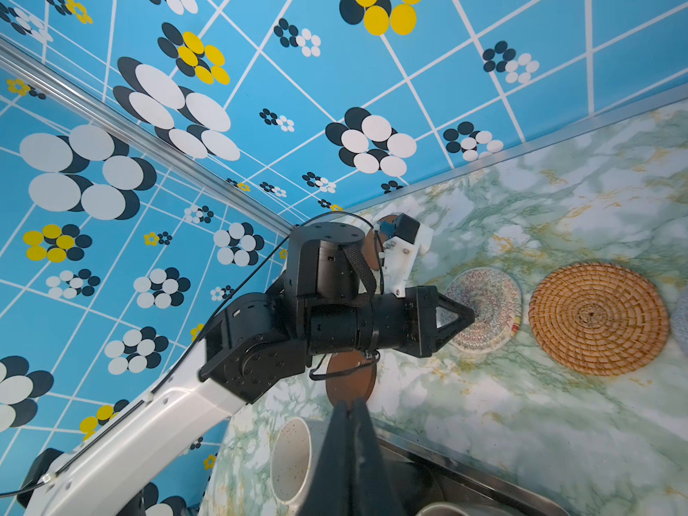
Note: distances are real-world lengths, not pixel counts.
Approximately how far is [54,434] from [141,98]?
66.0cm

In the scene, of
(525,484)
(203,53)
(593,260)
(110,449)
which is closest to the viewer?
(110,449)

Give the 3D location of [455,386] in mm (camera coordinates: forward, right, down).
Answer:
(358, 138, 149)

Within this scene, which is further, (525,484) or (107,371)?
(107,371)

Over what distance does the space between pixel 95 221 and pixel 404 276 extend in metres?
0.715

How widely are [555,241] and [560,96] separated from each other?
0.192 meters

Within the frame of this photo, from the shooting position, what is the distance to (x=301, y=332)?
0.270m

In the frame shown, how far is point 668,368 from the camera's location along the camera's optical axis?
0.237 m

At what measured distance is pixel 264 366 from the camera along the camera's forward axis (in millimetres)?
253

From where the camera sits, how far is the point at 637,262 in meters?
0.277

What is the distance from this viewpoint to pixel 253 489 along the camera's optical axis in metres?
0.554

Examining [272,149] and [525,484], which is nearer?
[525,484]

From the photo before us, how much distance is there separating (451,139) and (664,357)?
37.6 centimetres

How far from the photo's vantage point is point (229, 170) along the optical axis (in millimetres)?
770

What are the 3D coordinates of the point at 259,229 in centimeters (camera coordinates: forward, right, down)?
(91.6, -26.5, -8.7)

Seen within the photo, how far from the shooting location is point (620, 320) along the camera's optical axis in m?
0.266

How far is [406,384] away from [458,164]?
37.3 centimetres

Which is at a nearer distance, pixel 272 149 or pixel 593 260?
pixel 593 260

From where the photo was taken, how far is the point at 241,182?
81.2 cm

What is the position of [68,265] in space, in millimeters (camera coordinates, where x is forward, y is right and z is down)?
(616, -583, 14)

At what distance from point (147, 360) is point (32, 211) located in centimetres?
37.0

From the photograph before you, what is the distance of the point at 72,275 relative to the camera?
2.031 ft

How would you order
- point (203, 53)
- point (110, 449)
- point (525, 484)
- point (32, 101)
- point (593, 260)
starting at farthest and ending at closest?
point (32, 101), point (203, 53), point (593, 260), point (525, 484), point (110, 449)
